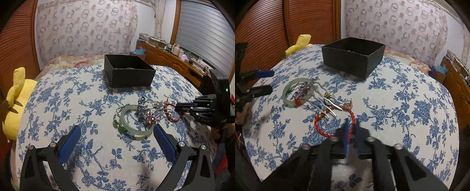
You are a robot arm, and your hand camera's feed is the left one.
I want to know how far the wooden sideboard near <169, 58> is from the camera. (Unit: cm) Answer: 126.6 cm.
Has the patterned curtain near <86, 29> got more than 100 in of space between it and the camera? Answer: No.
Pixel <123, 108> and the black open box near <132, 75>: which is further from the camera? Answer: The black open box near <132, 75>.
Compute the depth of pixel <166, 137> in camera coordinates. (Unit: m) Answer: 0.077 m.
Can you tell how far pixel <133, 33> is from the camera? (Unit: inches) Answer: 68.6 in.
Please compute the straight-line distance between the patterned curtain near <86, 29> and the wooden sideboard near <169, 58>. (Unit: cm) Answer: 172.6 cm.
